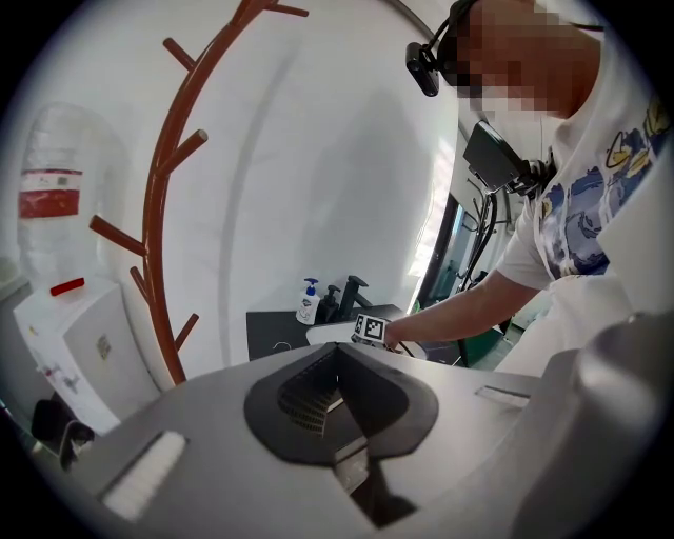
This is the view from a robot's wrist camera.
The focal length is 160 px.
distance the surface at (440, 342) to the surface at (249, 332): 0.781 m
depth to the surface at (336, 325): 0.604 m
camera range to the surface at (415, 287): 1.034 m
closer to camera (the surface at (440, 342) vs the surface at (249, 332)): The surface at (249, 332)
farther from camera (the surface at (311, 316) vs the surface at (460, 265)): The surface at (460, 265)
